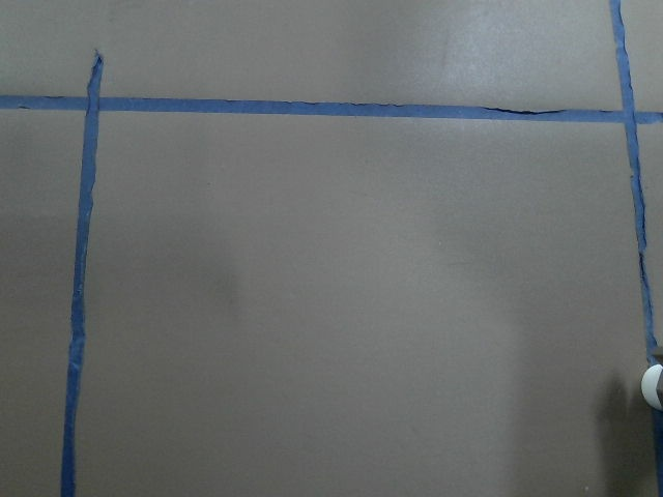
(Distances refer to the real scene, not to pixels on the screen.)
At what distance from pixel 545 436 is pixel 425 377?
93mm

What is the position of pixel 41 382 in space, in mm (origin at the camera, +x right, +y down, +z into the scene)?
(-189, 85, 312)

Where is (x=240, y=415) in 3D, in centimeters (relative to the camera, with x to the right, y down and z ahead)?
(-6.0, 10.9, 31.9)

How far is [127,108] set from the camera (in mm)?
343

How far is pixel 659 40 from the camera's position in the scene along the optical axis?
38.4 centimetres

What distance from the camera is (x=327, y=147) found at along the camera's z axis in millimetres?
350

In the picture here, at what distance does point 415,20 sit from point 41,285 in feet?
1.085

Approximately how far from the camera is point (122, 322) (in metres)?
0.322

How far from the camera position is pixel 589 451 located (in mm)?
333

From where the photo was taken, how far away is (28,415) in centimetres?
30.9

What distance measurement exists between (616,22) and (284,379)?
380 mm

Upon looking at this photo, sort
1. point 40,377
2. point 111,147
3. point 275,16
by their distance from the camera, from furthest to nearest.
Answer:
point 275,16 → point 111,147 → point 40,377

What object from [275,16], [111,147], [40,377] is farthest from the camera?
[275,16]

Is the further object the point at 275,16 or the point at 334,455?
the point at 275,16

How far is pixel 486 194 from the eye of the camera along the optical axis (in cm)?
35.5

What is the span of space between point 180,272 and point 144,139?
0.099 meters

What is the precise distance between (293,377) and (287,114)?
18.7cm

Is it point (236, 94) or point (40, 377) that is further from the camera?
point (236, 94)

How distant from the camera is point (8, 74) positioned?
34.0cm

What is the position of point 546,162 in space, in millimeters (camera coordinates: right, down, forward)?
(161, -67, 362)

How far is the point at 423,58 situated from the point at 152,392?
0.308 m

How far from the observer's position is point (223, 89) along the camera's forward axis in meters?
0.350

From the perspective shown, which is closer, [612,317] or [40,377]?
[40,377]
